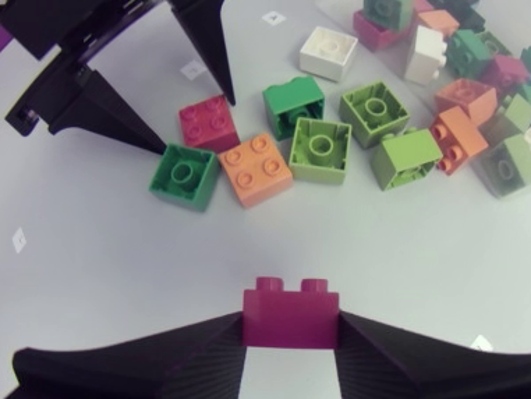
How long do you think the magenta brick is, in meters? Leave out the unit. 0.030
